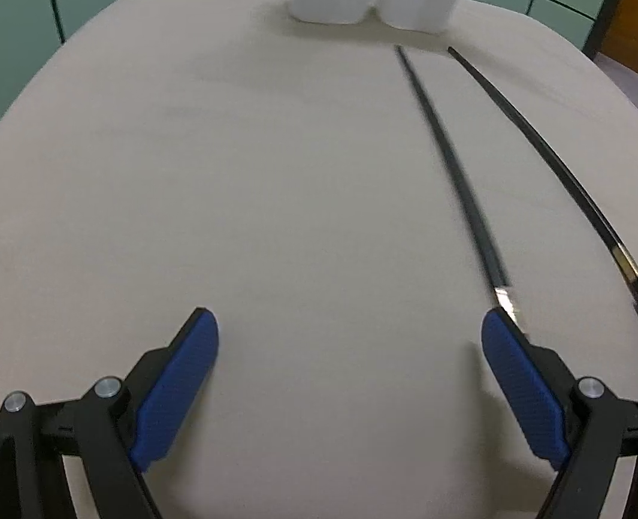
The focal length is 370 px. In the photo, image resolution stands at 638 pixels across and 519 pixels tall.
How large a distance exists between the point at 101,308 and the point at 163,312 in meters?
0.027

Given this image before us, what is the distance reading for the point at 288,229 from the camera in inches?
5.76

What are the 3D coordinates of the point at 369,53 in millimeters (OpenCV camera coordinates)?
(35, -146, 231)

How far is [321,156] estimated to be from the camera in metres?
0.170

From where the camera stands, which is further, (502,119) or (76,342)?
(502,119)

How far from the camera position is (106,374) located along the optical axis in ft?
0.361

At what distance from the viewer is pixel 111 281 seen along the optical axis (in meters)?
0.129

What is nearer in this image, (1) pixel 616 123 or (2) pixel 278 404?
(2) pixel 278 404

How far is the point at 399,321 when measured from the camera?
12.7cm

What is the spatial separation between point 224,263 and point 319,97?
0.381 feet

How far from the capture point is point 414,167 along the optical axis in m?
0.169

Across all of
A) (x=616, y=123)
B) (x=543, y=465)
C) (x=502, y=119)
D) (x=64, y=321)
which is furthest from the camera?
(x=616, y=123)

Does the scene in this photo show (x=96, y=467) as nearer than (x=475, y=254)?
Yes

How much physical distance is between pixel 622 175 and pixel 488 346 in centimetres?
18.4

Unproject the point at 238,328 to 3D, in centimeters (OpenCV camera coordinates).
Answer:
(-2.8, 2.4, 12.4)

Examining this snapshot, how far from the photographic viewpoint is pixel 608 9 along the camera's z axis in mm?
1151

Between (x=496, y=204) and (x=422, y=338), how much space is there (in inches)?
3.13

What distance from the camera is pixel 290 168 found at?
0.165 metres

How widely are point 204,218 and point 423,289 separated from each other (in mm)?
92

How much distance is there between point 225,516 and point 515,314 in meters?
0.125

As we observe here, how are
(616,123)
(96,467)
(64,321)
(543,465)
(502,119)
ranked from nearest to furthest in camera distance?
1. (96,467)
2. (543,465)
3. (64,321)
4. (502,119)
5. (616,123)

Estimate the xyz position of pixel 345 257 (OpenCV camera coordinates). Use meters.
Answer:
(0.010, -0.001, 0.140)

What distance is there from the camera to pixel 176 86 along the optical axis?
199 mm
